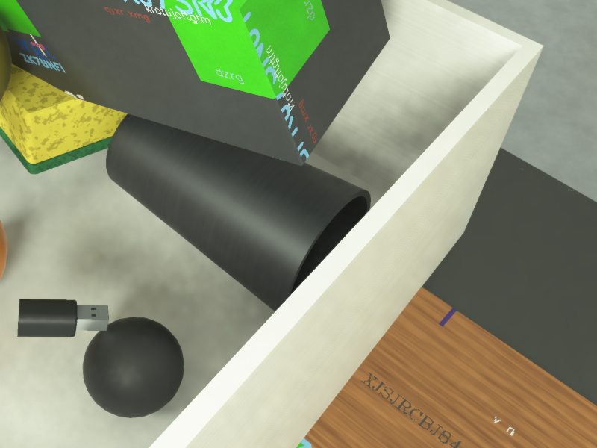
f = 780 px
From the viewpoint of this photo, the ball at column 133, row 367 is 0.29 m away.
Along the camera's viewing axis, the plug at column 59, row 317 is 0.29 m out.
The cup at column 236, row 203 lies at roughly 0.33 m from the camera.
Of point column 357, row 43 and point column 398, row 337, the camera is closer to point column 357, row 43.
